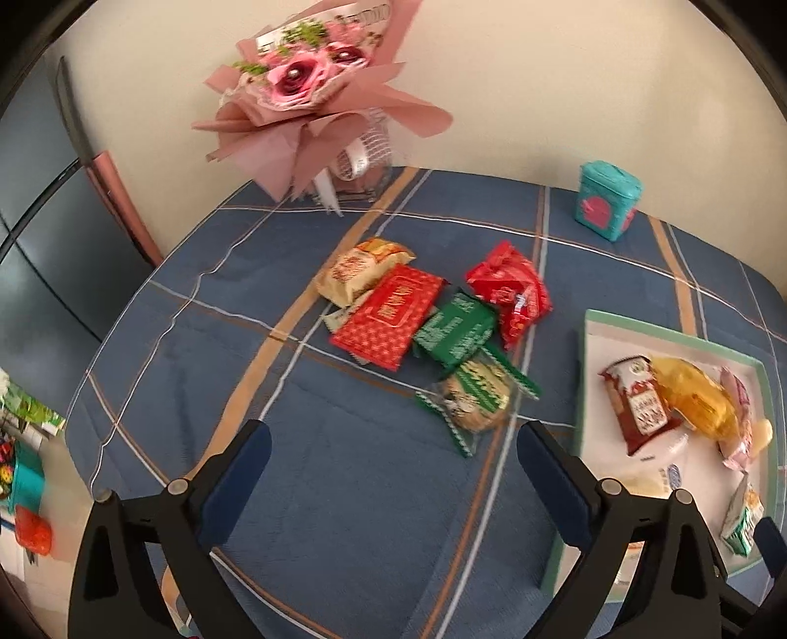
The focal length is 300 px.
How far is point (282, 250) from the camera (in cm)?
39.4
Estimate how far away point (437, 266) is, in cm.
32.3
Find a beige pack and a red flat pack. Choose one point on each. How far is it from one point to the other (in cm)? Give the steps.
Beige pack: at (359, 268), depth: about 29.0 cm
Red flat pack: at (389, 315), depth: about 26.1 cm
Difference in the image plane: about 5.7 cm
Depth difference = 29.0 - 26.1 = 2.9 cm
Total distance = sqrt(difference in the image plane^2 + depth difference^2) = sqrt(5.7^2 + 2.9^2) = 6.4 cm
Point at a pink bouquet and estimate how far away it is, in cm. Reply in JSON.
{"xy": [315, 103], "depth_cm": 24.7}
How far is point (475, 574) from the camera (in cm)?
15.5
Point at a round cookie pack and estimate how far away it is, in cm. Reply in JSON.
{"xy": [475, 398], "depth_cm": 21.4}
